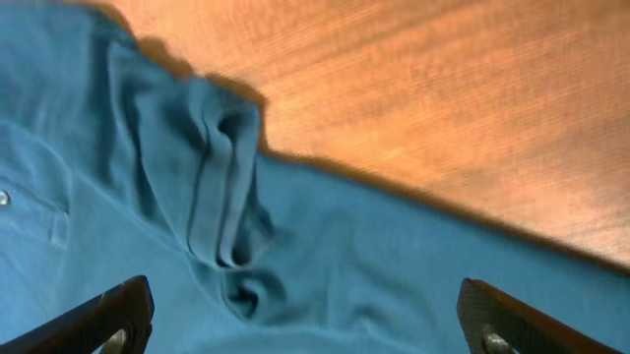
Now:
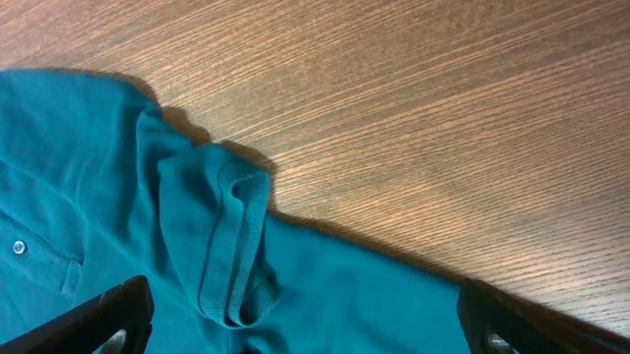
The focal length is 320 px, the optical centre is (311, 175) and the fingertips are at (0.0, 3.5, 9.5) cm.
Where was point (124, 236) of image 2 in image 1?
[106, 180]
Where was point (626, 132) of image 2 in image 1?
out of view
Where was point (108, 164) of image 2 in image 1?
[82, 102]
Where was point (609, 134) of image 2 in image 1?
out of view
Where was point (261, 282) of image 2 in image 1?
[253, 223]
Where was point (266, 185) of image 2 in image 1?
[255, 119]
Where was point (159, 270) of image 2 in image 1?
[147, 215]
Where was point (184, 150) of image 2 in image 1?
[164, 85]
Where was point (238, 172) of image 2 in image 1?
[224, 105]
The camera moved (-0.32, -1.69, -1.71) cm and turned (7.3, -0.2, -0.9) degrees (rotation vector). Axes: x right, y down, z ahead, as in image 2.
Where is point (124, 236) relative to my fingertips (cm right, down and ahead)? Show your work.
Match in image 1: (106, 180)
Lens distortion: small
With the camera's turn undone = (106, 180) rotated by (-7.3, 0.2, 0.9) degrees = (105, 218)
Disparity in x = 105 − 124 = -19 px
Pixels from centre = 105 − 311 = -206 px
Depth = (focal length × move right − pixels from centre × move ahead) / disparity = (320 × (-0.32) − (-206) × (-1.71)) / (-19) = (-102.4 − 352.26) / (-19) = -454.66 / (-19) = 23.9 cm
Right of the camera = (x − centre x) × depth / focal length = (124 − 311) × 23.9 / 320 = -14.0 cm
Down from the camera = (y − centre y) × depth / focal length = (236 − 175) × 23.9 / 320 = 4.6 cm
From the fingertips = (right, down, depth) − fingertips = (-14.0, 4.6, 23.9) − (0.0, 3.5, 9.5) = (-14.0, 1.1, 14.4) cm
If I closed now, would that point be between the fingertips? no
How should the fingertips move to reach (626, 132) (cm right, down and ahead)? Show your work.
Match in image 1: out of view, so can't triangulate
Depth by eye ≈ 18.6 cm
Right of the camera ≈ 18.5 cm
Down from the camera ≈ -2.6 cm
From the fingertips = (right, down, depth) − fingertips = (18.5, -2.6, 18.6) − (0.0, 3.5, 9.5) = (18.5, -6.1, 9.1) cm
If I closed now, would that point be between the fingertips? no
